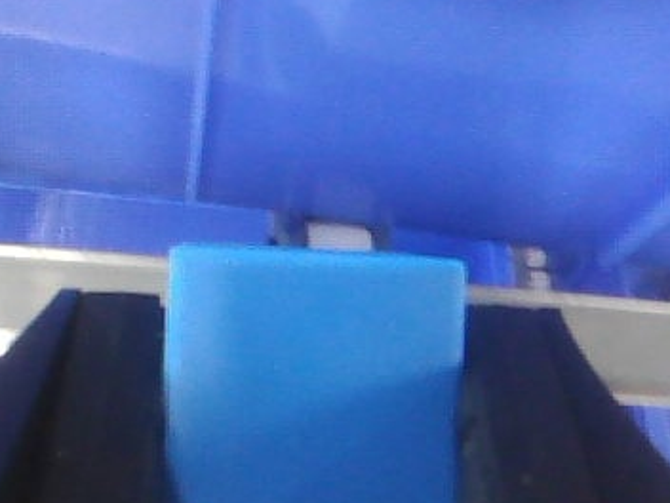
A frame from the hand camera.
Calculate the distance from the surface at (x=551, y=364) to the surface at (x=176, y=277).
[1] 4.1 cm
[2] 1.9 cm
[1] 4.1 cm

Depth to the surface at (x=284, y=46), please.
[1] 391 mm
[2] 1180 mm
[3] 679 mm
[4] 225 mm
[4] 225 mm

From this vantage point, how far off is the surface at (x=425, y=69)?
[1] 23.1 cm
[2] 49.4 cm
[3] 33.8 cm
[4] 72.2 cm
[1] 23.1 cm

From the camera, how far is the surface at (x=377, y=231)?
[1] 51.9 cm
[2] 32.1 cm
[2] 32.1 cm

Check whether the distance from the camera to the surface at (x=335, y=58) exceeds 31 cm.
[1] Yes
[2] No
[2] No

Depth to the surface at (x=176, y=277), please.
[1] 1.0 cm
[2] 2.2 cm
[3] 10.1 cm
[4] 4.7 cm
[3] 10.1 cm

